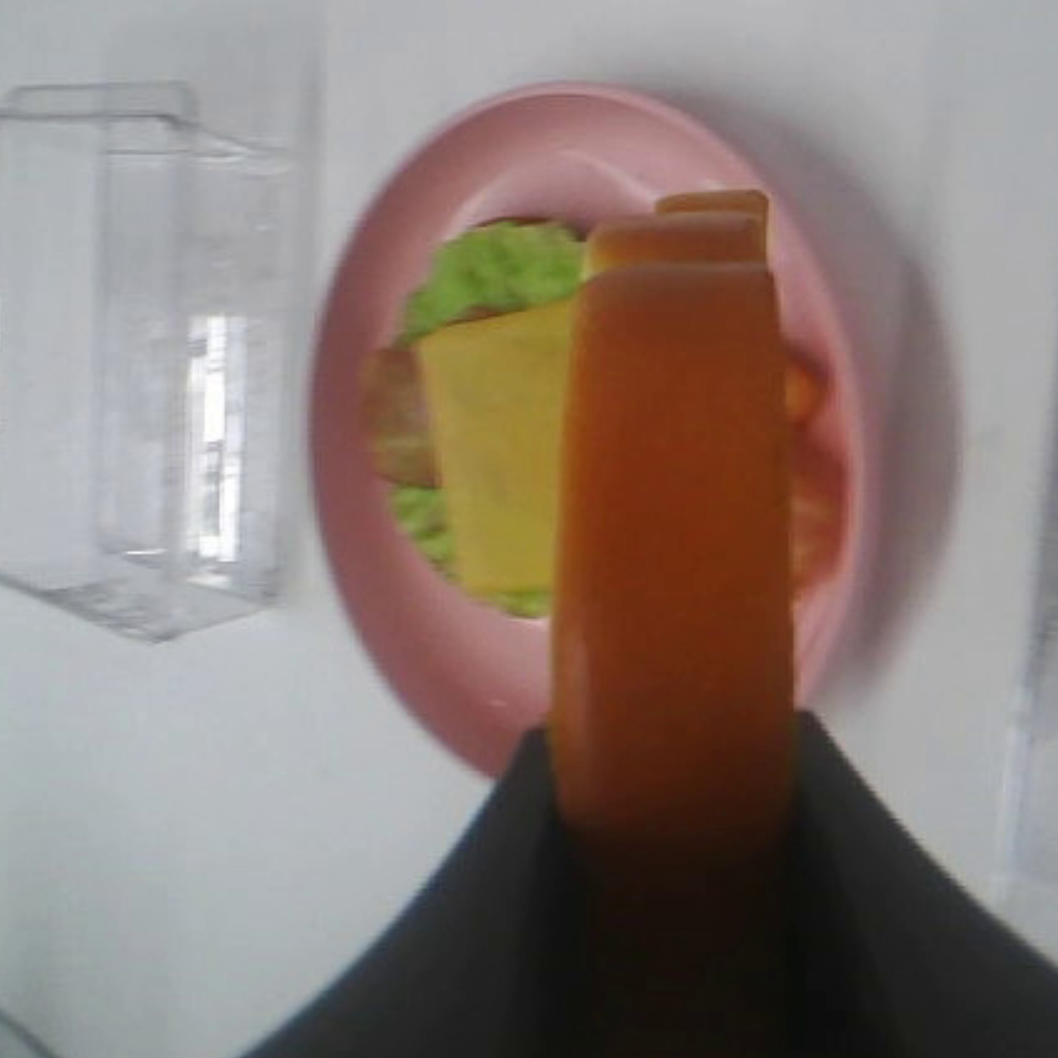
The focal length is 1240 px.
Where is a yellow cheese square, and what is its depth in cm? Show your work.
Location: (492, 370)
Edges: (492, 317), (537, 588)
Span in pixels = √((537 - 492)² + (588 - 317)²) = 275 px
Real span ≈ 7.9 cm
Distance from the camera = focal length · real span / span in pixels = 1240 · 7.9 / 275 = 35.6 cm
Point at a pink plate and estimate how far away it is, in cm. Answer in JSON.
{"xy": [582, 155], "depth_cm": 37.1}
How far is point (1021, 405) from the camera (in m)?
0.313
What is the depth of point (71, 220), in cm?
53.5
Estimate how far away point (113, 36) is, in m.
0.512
